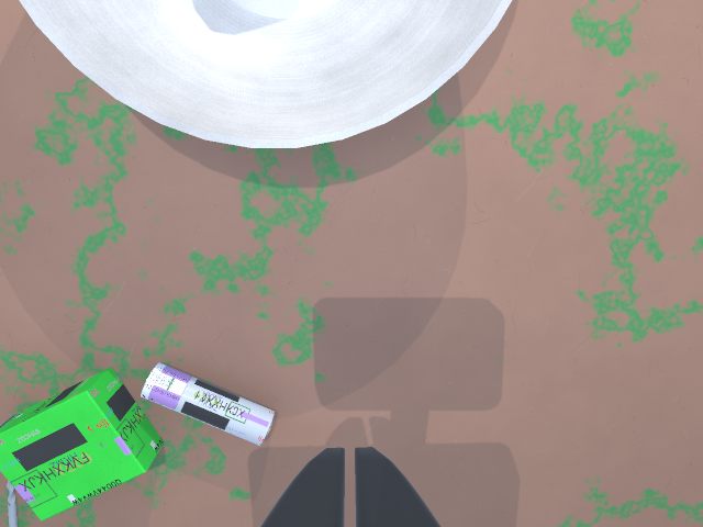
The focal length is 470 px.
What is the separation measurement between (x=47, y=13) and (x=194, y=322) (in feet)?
0.467

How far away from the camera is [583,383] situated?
0.254 meters

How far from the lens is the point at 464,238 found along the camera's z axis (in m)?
0.232

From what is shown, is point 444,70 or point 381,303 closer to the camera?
point 444,70

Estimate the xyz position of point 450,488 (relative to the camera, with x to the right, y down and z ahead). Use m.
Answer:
(0.057, 0.129, 0.268)

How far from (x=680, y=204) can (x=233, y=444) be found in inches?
10.36

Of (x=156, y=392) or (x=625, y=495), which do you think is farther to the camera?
(x=625, y=495)

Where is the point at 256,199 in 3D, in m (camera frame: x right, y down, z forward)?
(-0.046, -0.031, 0.224)

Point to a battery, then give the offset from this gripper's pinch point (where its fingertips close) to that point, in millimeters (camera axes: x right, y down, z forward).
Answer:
[208, 403], offset (-71, 6, 74)

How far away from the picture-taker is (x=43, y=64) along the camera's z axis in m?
0.207

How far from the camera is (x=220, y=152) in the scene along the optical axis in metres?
0.219

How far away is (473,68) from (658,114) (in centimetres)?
9.1

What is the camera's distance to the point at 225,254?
231 mm

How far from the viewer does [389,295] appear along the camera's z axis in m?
0.238

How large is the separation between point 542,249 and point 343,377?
0.122 m

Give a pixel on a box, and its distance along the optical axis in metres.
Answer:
[77, 445], 0.225 metres

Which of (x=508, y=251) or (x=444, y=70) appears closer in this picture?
(x=444, y=70)

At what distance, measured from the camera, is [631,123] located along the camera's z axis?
0.724 ft

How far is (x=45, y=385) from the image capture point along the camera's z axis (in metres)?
0.245
